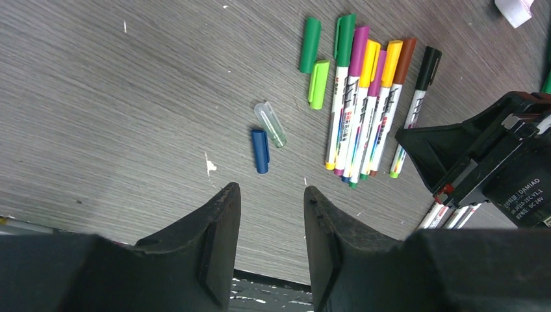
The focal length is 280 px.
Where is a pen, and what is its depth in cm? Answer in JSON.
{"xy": [433, 54], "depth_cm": 26.7}
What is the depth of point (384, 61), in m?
0.252
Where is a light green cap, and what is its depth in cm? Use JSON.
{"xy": [318, 79], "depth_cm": 23.8}
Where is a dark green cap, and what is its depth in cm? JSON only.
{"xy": [312, 30], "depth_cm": 21.8}
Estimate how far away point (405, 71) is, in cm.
26.2
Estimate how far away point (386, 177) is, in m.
0.327
